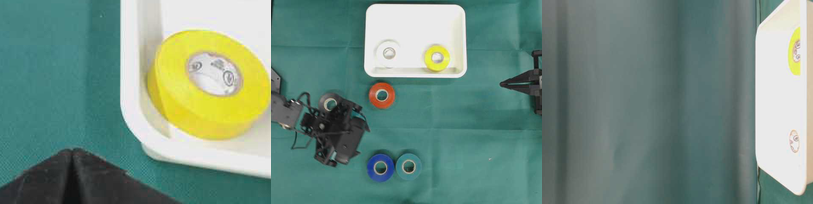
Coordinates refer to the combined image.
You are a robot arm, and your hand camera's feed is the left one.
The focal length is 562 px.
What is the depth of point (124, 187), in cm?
11.9
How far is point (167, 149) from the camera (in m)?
0.301
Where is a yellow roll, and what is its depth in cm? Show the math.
Position in the image: (209, 84)
Edge pixels: (156, 59), (263, 112)
Apparent size = √((263 - 156)² + (112 - 59)²) = 119 px
Actual size ≈ 7.0 cm
Depth = focal length × actual size / apparent size = 562 × 7.0 / 119 = 33.1 cm
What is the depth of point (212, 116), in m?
0.322
